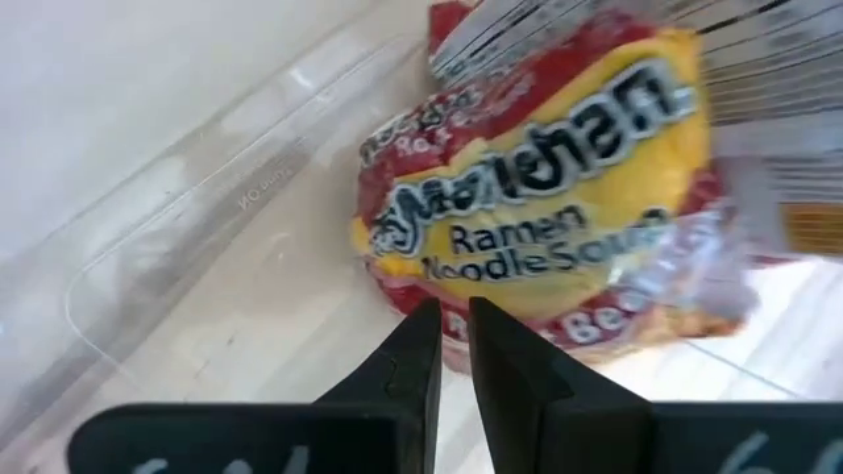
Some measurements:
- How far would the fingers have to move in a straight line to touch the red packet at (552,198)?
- 0.036m
